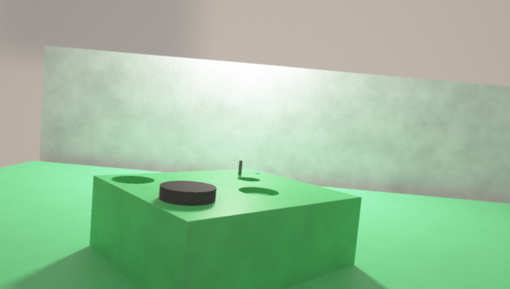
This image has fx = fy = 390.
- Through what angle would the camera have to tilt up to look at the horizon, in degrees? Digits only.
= 5
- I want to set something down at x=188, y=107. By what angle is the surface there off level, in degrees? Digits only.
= 90
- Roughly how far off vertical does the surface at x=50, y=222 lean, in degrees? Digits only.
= 90
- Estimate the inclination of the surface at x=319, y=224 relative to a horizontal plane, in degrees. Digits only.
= 90
